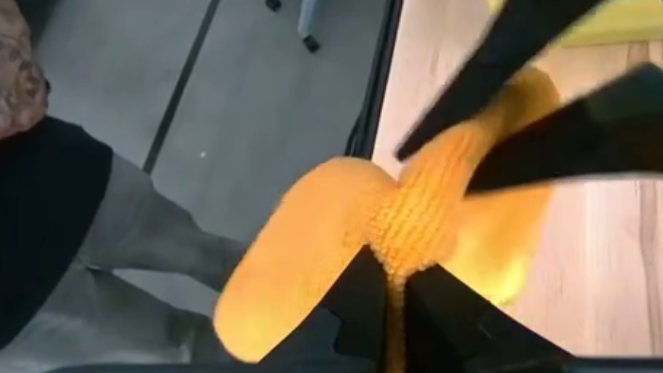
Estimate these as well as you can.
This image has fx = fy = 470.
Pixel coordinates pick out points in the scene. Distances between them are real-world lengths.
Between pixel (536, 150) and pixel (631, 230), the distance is 9.4 inches.
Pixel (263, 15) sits 84.5 inches from the camera.
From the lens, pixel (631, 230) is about 12.4 inches away.
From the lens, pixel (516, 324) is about 2.7 inches away.
